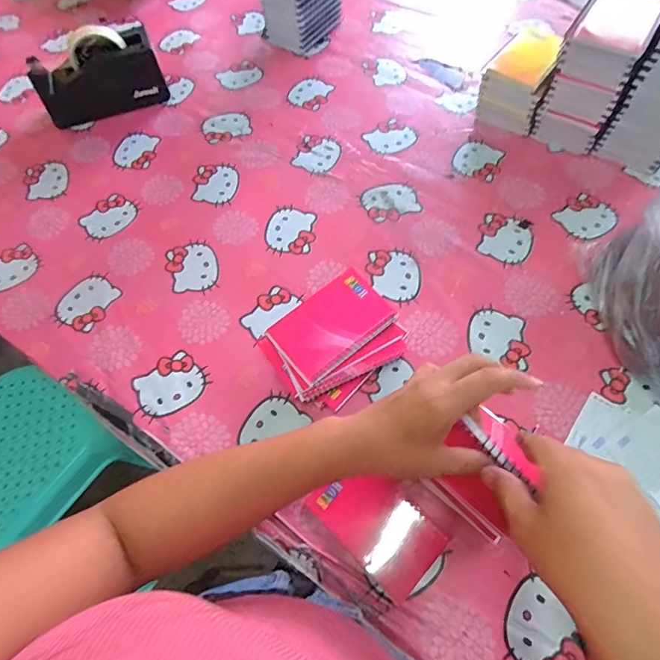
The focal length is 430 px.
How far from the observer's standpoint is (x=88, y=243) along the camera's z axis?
639 mm

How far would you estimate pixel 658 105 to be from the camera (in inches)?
22.21

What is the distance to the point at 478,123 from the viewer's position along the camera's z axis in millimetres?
710

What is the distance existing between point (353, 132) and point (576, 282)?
16.33 inches

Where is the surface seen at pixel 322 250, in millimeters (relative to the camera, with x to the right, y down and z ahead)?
(-11, -112, 610)

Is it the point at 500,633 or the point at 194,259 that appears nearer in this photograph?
the point at 500,633

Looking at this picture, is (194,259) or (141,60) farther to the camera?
(141,60)

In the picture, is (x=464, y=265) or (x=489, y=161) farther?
(x=489, y=161)

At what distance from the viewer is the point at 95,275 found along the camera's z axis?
611mm

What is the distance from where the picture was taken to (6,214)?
686mm

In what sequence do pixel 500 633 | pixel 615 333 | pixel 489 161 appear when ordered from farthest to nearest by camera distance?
pixel 489 161 > pixel 615 333 > pixel 500 633

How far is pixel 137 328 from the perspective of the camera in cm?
56.4

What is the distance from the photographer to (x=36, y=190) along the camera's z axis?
0.697m

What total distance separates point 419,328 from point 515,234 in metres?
0.204

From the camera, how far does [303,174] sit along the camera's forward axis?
68.0 centimetres

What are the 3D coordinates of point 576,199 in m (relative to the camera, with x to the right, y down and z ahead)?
(0.359, -0.191, 0.629)

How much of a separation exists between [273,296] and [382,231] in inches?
7.20

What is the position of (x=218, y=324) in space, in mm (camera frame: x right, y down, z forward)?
(-144, -8, 562)

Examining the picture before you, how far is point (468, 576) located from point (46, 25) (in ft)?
4.324

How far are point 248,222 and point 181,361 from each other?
0.231m

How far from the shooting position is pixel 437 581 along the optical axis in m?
0.419

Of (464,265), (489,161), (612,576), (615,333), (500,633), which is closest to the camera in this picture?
(612,576)

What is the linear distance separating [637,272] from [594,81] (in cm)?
28.7
